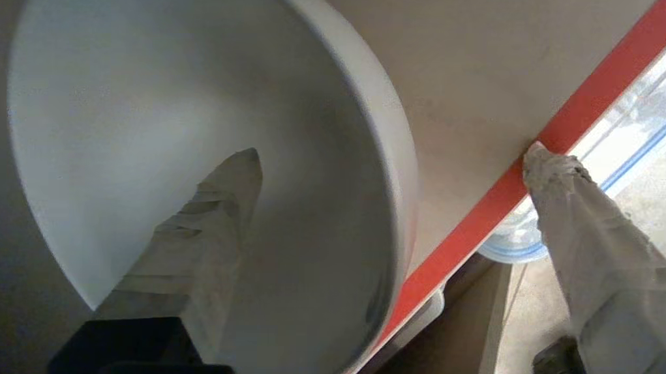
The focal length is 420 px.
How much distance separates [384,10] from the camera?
0.115 metres

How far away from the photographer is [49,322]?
0.296 metres

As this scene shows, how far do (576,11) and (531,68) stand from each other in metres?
0.017

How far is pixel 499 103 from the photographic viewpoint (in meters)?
0.112

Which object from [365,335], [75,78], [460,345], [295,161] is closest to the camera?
[365,335]

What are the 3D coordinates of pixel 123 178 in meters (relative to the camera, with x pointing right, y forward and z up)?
(-0.064, 0.132, 0.002)

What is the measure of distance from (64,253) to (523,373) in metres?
0.734

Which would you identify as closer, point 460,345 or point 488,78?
point 488,78

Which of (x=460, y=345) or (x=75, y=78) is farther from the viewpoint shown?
(x=460, y=345)

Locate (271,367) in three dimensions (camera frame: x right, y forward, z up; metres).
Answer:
(-0.016, 0.110, -0.047)

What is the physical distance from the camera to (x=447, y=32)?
11.1 cm

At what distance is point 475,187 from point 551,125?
28 millimetres

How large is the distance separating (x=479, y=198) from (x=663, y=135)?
0.212 m

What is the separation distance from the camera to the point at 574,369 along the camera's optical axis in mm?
542

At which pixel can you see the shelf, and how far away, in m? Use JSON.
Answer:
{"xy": [498, 47], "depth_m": 0.107}

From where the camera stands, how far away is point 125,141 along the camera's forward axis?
129mm

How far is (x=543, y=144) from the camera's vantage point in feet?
0.366

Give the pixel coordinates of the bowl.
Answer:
[139, 94]

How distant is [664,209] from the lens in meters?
0.516
